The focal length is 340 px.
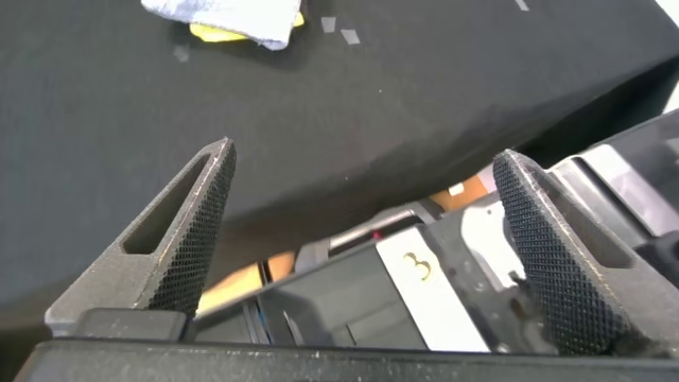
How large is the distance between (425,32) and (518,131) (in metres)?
0.208

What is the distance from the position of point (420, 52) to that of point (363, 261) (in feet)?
1.121

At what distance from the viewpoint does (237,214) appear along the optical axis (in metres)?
0.382

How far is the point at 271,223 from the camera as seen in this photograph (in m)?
0.399

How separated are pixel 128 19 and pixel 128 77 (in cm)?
9.8

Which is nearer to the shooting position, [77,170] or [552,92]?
[77,170]

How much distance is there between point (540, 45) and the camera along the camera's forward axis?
1.857ft

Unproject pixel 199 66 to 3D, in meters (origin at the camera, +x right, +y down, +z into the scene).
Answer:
(-0.174, -0.161, 0.446)

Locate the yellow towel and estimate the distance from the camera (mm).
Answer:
(222, 34), 432 mm

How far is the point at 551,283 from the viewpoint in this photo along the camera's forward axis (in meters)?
0.090

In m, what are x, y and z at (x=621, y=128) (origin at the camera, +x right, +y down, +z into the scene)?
(0.553, -0.116, 0.650)

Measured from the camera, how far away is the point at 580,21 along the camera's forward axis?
60.6cm

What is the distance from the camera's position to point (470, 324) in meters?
0.334

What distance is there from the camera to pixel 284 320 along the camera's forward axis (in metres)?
0.316

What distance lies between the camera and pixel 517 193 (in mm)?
109

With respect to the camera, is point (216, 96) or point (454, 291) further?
point (216, 96)

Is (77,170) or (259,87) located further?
(259,87)

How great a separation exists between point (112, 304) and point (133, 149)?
379 millimetres
